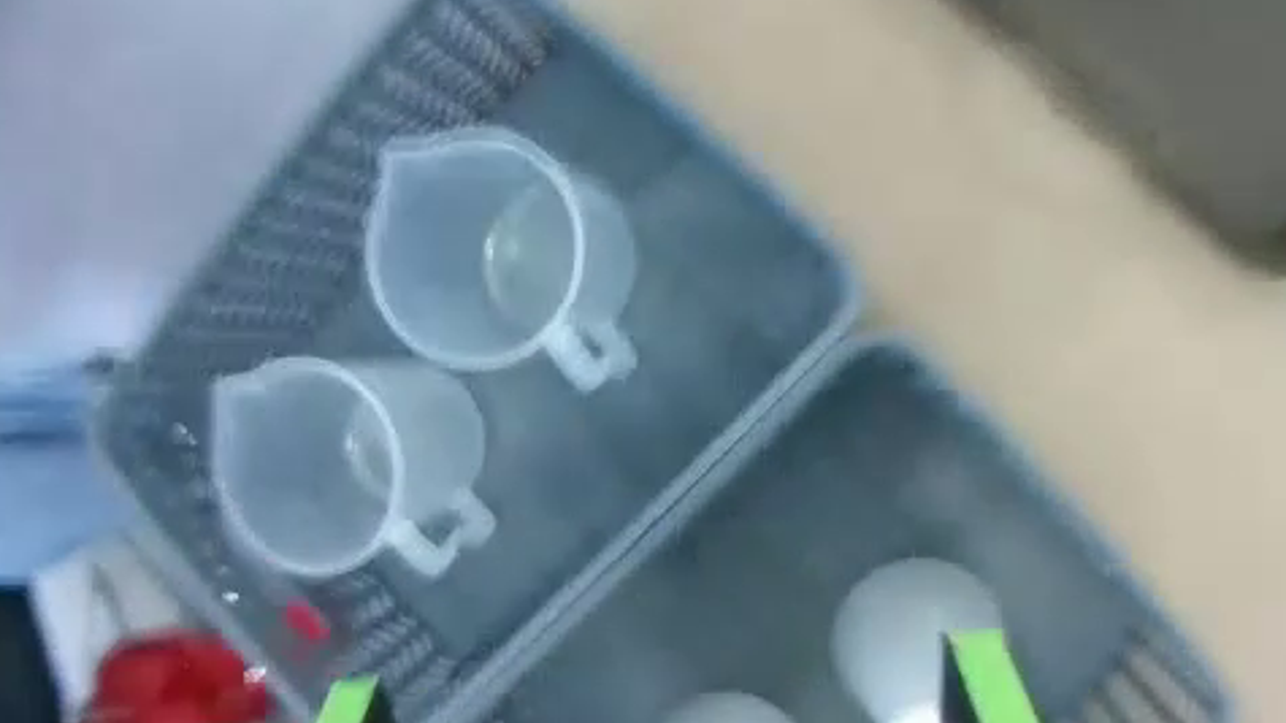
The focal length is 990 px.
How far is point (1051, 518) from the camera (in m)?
0.438
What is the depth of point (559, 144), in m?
0.493
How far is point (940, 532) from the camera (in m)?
0.453
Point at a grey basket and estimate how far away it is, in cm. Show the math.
Location: (745, 296)
Opposite edges: (219, 624), (677, 112)
Apparent size = √((677 − 219)² + (624 − 112)²) = 687 px
Real size ≈ 33.1 cm
Distance = focal length × real size ÷ apparent size = 990 × 33.1 ÷ 687 = 47.7 cm
